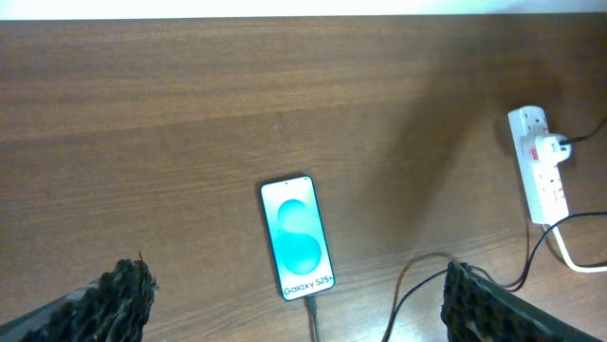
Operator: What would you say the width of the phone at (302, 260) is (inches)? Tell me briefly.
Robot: The true width of the phone at (302, 260) is 2.9 inches.
